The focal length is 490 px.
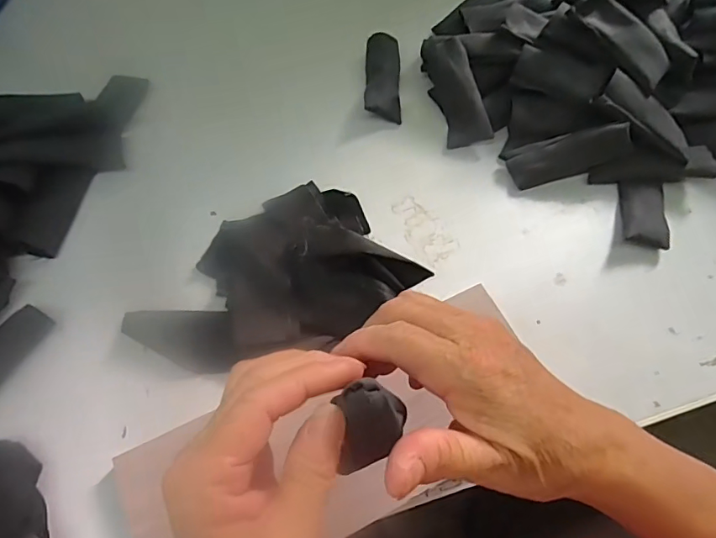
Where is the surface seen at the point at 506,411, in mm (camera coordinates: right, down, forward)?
(59, 56, 195)

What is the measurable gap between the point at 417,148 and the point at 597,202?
0.182 meters

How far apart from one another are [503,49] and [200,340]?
1.284 feet

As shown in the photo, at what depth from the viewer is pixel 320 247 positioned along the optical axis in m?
0.403

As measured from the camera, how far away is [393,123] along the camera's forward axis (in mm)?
507

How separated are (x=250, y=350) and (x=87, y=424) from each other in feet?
0.439

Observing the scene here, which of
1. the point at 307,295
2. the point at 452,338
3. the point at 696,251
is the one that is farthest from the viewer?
the point at 696,251

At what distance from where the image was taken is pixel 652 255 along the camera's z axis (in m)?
0.443

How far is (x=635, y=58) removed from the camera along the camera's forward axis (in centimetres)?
44.3

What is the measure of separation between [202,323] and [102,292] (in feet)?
0.306

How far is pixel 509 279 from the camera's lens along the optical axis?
434 millimetres

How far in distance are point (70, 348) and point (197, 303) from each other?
108 mm

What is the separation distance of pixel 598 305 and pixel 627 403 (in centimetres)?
8.2

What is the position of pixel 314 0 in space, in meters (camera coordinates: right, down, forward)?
(-0.056, -0.348, 0.640)

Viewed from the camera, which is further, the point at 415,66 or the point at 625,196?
the point at 415,66

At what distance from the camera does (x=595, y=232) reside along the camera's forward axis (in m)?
0.459

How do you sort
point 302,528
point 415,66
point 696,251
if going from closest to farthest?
point 302,528
point 696,251
point 415,66

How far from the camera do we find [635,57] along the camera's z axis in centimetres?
44.3

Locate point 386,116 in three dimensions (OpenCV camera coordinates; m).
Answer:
(0.029, -0.156, 0.503)

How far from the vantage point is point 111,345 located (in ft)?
1.340

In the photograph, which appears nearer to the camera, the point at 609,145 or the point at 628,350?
the point at 628,350

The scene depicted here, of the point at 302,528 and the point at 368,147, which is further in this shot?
the point at 368,147

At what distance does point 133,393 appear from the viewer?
15.45 inches
